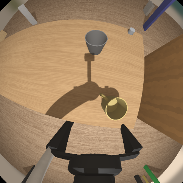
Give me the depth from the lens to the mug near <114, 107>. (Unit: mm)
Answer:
358 millimeters
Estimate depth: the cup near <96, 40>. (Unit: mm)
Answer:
320 millimeters
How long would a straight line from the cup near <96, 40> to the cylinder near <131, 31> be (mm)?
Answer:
248 millimeters
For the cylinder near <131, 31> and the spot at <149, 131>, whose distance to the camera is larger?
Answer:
The spot at <149, 131>
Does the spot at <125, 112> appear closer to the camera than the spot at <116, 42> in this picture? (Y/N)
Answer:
Y
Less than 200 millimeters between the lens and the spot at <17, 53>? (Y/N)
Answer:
N
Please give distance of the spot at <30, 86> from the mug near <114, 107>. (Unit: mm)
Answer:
480 millimeters
